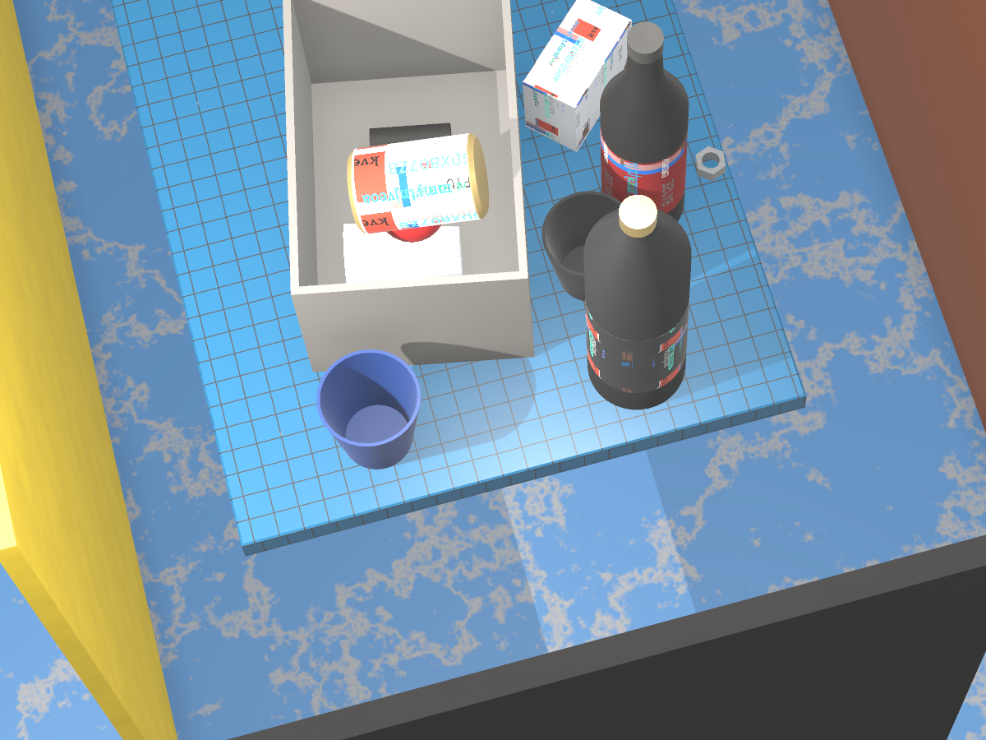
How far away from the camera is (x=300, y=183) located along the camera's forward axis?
7.528 feet

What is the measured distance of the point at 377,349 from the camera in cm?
233.0

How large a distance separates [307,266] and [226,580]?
903 mm

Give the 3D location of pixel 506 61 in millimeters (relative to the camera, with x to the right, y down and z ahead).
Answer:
(12, -268, 2290)

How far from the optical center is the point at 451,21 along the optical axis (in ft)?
7.84

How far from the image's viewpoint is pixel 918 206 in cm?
320.0

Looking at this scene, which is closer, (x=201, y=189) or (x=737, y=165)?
(x=201, y=189)

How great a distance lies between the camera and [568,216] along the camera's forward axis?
235.6 centimetres

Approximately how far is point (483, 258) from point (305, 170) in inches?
7.23

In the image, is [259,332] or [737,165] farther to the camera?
[737,165]

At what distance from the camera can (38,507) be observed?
7.696ft

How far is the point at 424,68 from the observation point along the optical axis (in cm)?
246.6

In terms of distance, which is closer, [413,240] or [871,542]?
[413,240]

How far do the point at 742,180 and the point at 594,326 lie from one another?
1.13 meters

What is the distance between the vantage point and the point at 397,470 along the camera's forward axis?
7.647 ft

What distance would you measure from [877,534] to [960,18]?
25.79 inches

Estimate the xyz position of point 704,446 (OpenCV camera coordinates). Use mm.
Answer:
(255, 92, 3170)

